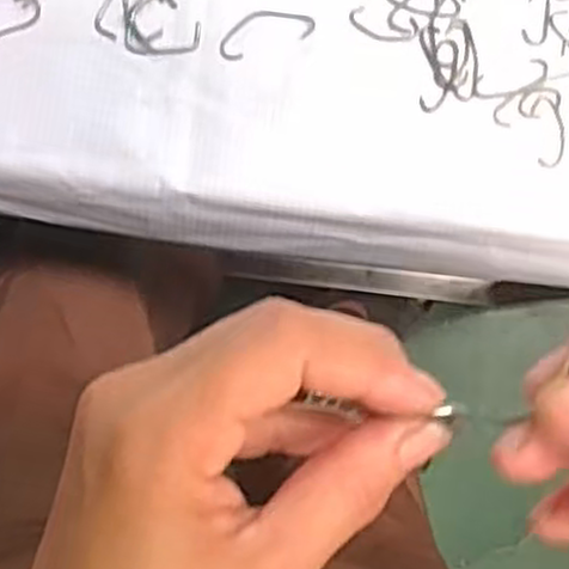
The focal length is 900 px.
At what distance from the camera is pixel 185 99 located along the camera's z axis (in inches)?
16.12

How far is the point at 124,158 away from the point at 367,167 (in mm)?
111

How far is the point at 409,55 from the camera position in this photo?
0.418m

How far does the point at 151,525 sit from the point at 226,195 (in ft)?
0.751

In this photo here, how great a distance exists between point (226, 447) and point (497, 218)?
25.0 centimetres

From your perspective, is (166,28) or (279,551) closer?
(279,551)

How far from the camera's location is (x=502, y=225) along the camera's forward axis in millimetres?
419

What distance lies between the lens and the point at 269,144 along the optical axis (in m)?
0.412

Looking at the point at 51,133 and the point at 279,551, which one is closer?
the point at 279,551

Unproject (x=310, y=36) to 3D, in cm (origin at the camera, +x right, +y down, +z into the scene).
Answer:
(1.2, -11.6, 41.4)

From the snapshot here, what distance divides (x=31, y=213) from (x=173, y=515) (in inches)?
10.06

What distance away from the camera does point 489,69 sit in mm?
419

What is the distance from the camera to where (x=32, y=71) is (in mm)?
404

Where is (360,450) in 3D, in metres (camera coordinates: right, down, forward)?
(0.018, 0.039, 0.224)

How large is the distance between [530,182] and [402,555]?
1.194 feet

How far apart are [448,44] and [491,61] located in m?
0.021

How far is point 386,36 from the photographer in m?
0.417

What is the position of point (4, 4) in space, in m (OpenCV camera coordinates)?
(-0.132, -0.132, 0.404)

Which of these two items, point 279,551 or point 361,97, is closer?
point 279,551

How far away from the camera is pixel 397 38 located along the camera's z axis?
1.372 ft

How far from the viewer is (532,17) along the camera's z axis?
423 mm
